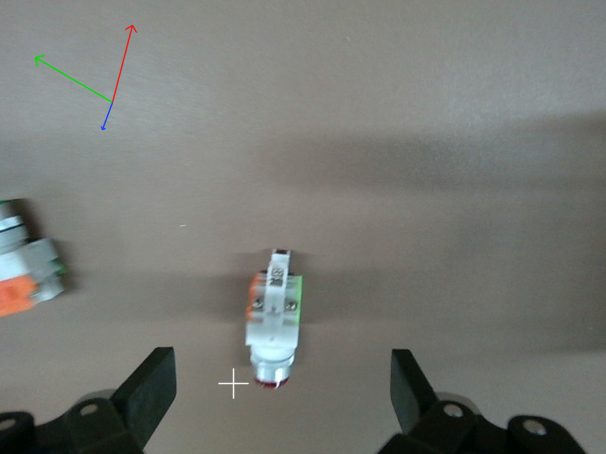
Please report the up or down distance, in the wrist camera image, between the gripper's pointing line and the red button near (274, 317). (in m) up 0.009
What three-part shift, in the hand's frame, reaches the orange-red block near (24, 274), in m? left 0.147 / up 0.034 / forward 0.042
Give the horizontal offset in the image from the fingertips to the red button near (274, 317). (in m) left 0.008
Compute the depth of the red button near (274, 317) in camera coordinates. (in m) 0.211
